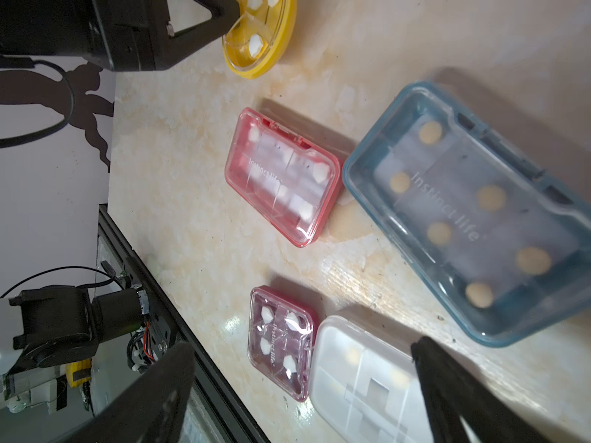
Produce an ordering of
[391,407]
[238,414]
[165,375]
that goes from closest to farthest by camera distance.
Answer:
[165,375] < [391,407] < [238,414]

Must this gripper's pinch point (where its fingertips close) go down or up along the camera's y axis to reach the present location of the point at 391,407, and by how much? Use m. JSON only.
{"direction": "down", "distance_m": 0.052}

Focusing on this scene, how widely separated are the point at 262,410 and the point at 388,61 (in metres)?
0.30

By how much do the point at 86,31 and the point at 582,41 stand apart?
0.25m

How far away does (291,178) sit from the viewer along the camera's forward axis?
0.19 meters

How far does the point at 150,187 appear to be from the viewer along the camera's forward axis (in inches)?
16.33

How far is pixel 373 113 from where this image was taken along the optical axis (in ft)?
0.54

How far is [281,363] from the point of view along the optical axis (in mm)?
206

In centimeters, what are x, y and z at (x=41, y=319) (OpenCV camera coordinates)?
(-29.7, 10.8, 30.6)

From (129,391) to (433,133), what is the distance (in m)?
0.16

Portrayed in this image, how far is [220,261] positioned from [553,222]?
27.6 centimetres

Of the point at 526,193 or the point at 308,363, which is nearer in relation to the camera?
the point at 526,193

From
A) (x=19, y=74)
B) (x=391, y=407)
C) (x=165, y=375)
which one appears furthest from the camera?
(x=19, y=74)

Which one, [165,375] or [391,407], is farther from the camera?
[391,407]

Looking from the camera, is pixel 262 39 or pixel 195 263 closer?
pixel 262 39

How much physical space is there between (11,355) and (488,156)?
0.46m

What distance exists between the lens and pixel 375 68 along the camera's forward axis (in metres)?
0.16

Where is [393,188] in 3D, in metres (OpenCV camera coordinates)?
(0.057, -0.018, 0.141)

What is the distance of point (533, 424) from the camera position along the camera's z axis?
0.390 ft

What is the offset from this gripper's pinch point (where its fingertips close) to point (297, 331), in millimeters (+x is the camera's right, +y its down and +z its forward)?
(-3, 31, 99)

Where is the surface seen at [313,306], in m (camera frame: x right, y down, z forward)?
(0.015, 0.065, 0.206)

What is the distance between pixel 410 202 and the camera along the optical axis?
136 mm

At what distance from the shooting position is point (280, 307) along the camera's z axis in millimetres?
205

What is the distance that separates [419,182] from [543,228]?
0.177 feet

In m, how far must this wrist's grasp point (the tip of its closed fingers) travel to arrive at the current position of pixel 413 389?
0.08

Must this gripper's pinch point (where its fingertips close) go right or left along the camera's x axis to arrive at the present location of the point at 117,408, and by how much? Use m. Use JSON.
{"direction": "left", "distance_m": 0.051}

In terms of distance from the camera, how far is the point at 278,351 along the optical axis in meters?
0.21
